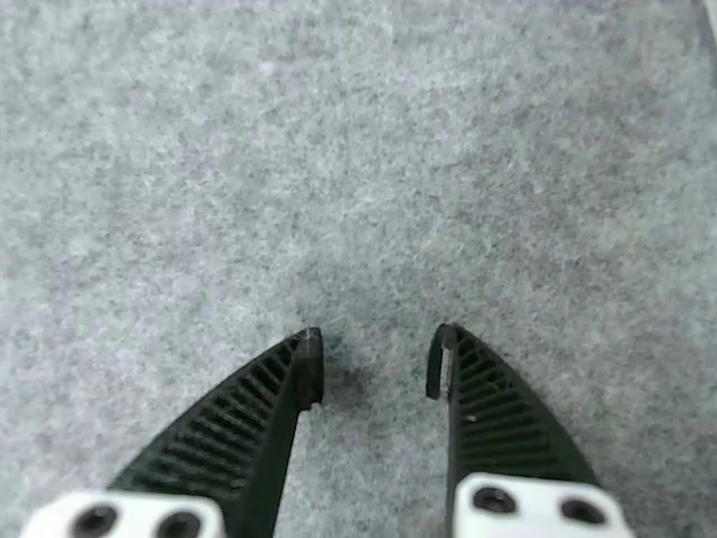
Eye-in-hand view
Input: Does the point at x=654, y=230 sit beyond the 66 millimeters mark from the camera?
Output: yep
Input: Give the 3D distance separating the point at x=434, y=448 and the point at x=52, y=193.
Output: 114 millimeters
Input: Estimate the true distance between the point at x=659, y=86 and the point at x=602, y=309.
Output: 52 millimeters
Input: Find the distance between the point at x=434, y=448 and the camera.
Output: 126 millimeters
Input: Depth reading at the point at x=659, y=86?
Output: 116 millimeters
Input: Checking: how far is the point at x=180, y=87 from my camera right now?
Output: 122 millimeters
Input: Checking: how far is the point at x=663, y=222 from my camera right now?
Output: 119 millimeters
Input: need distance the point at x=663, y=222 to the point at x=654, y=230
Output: 3 millimeters
